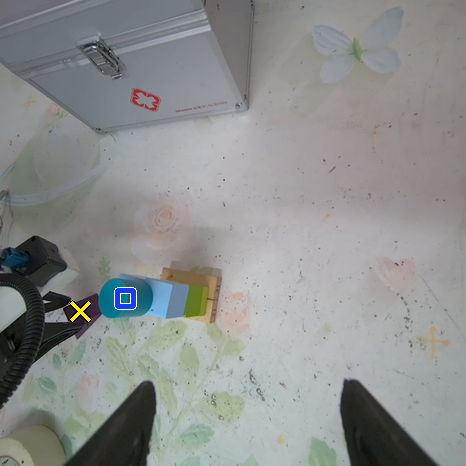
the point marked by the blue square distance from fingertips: 148 mm
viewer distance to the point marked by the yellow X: 343 mm
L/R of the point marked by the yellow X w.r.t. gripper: left
